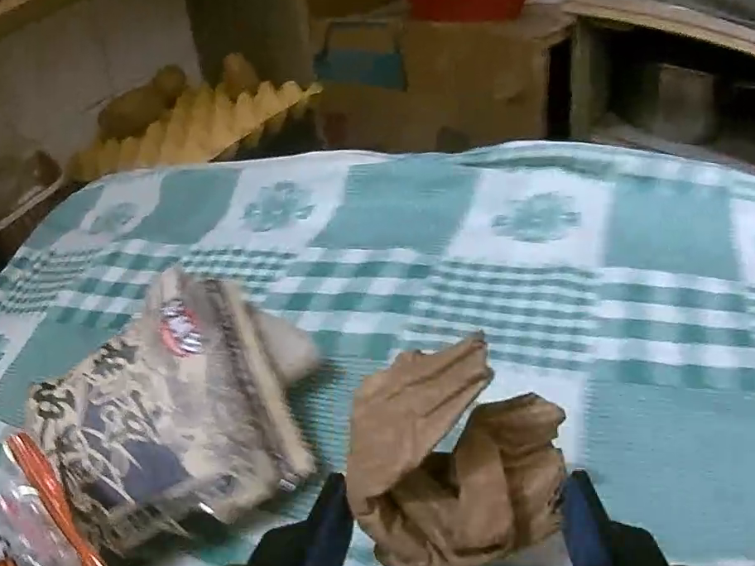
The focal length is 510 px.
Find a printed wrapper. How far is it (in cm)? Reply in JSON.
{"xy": [164, 434], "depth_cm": 15.5}
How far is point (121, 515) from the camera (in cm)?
14.0
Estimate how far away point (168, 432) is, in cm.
15.6
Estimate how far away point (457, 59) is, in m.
0.535
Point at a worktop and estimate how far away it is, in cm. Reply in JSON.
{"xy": [744, 318], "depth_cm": 21.8}
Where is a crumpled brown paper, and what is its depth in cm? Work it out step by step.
Pixel: (460, 467)
Edge pixels: (432, 352), (481, 565)
Apparent size = √((481 − 432)² + (565 − 352)²) = 219 px
Physical size ≈ 4.8 cm
Distance = focal length × physical size ÷ apparent size = 510 × 4.8 ÷ 219 = 11.2 cm
